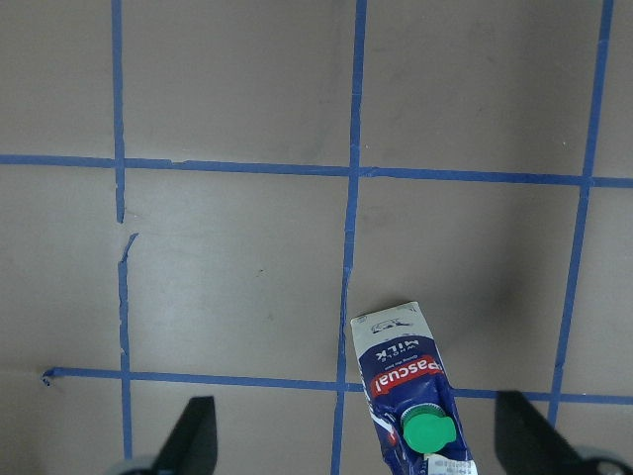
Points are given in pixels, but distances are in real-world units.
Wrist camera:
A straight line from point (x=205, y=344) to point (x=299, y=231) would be 0.166 meters long.
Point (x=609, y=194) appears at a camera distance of 0.467 meters.
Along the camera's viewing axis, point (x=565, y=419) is 0.511 meters out.
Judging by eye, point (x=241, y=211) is 0.482 meters from the camera.
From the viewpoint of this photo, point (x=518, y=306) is 0.491 meters away.
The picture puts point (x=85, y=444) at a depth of 0.537 meters.
